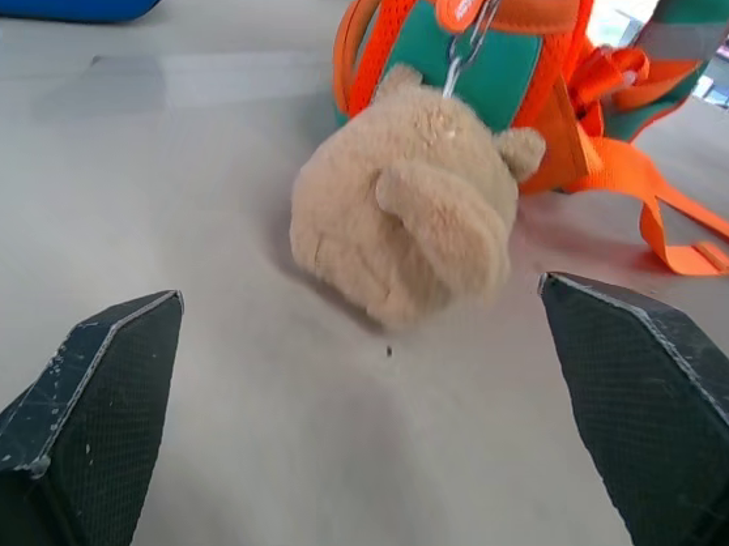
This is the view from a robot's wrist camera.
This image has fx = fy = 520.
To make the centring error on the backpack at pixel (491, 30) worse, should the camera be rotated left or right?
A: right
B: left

B

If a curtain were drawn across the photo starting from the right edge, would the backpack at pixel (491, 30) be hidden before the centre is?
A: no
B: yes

B

